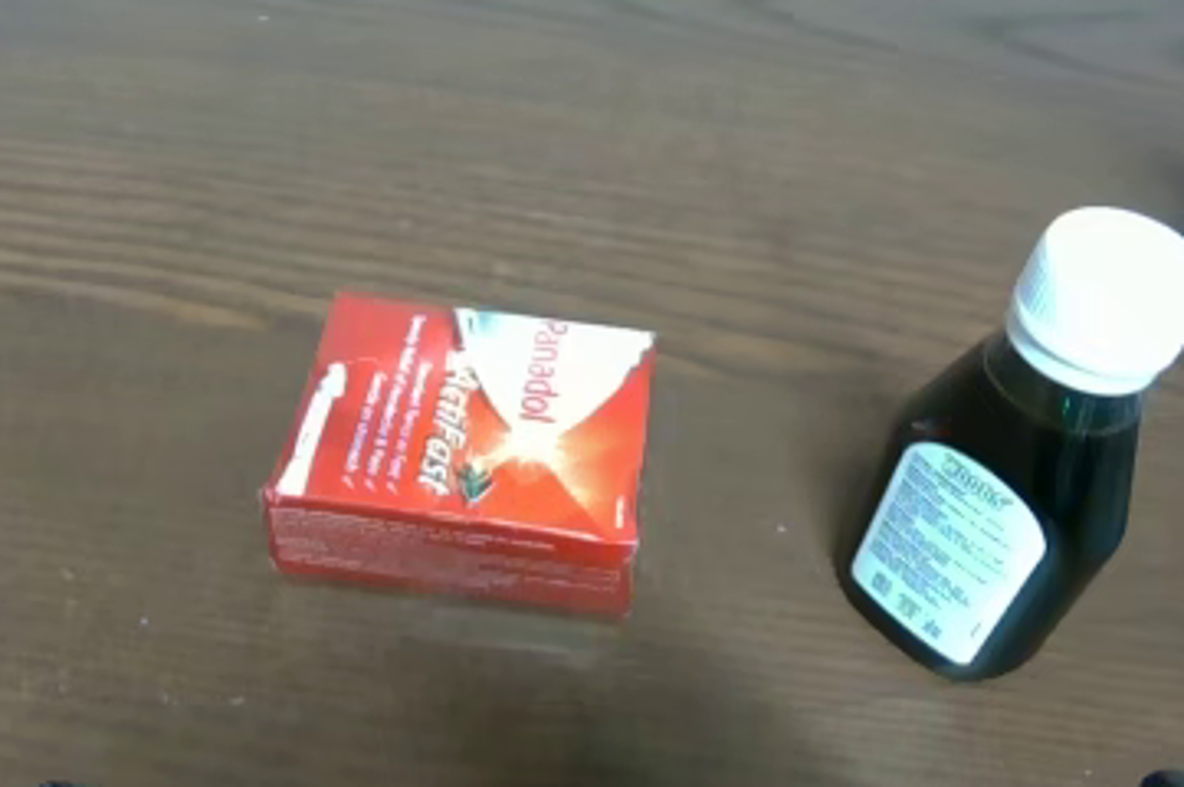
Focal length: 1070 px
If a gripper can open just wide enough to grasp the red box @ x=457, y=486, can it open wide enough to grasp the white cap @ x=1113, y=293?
yes
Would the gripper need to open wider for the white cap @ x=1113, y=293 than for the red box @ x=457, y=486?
no
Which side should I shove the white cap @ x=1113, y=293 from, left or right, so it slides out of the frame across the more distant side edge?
right
